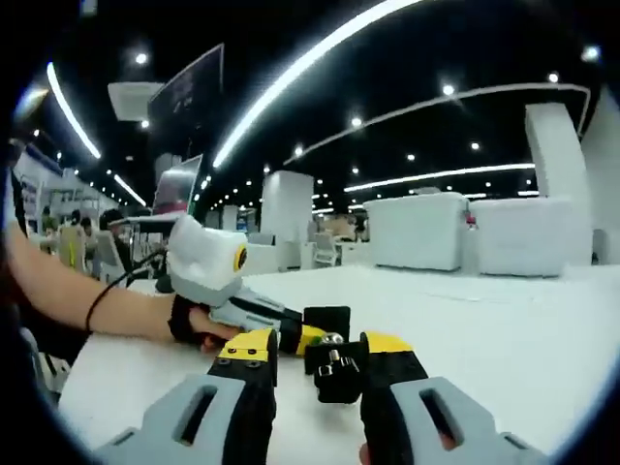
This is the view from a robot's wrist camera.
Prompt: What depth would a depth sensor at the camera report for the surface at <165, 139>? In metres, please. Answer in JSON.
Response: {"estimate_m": 0.68}

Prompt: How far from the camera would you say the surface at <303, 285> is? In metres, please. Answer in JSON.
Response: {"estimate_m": 0.53}

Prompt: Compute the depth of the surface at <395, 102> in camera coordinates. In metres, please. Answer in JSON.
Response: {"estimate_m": 2.44}

